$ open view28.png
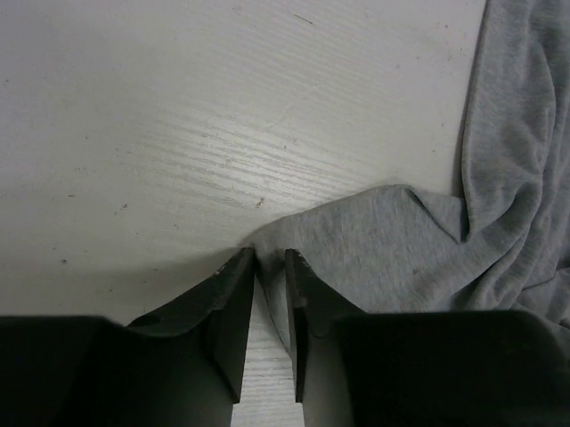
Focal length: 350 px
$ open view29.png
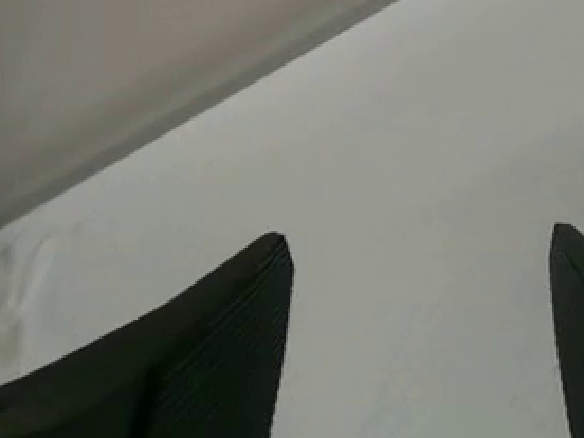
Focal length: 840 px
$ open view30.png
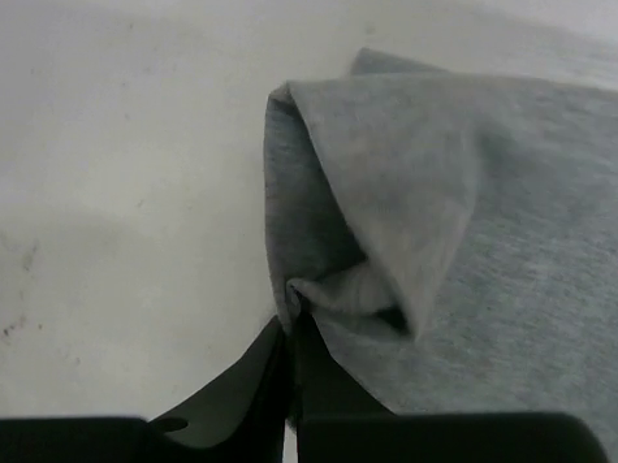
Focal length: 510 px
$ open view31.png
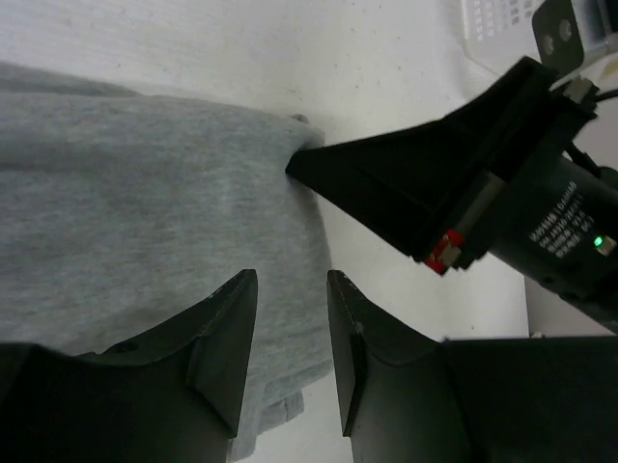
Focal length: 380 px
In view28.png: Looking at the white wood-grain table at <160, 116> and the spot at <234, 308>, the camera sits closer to the spot at <234, 308>.
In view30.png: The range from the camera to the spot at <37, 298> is 11.5 inches.
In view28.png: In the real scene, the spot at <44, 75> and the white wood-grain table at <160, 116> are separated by 1.6 inches, point to point.
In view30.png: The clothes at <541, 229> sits 8.1 inches from the camera.
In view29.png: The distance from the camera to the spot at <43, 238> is 28.8 inches.
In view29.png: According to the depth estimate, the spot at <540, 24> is 17.8 inches from the camera.
